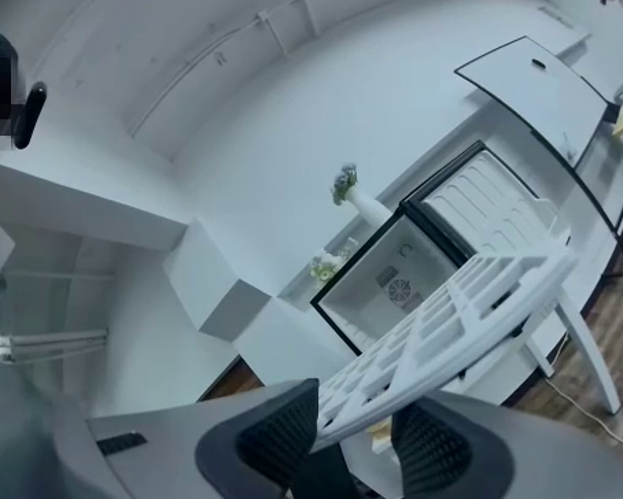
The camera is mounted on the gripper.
### I'd like to know which is nearer the camera: point x=345, y=152 or point x=494, y=230.
A: point x=345, y=152
B: point x=494, y=230
B

### Is point x=415, y=263 farther from the camera than point x=310, y=241?
A: Yes
B: No
B

### How far off is point x=378, y=95 from whoever took this picture?
A: 115.7 cm
B: 239.0 cm
C: 166.3 cm
A

### I'm checking: point x=404, y=211 further than 29 cm from the camera?
A: No
B: Yes
B

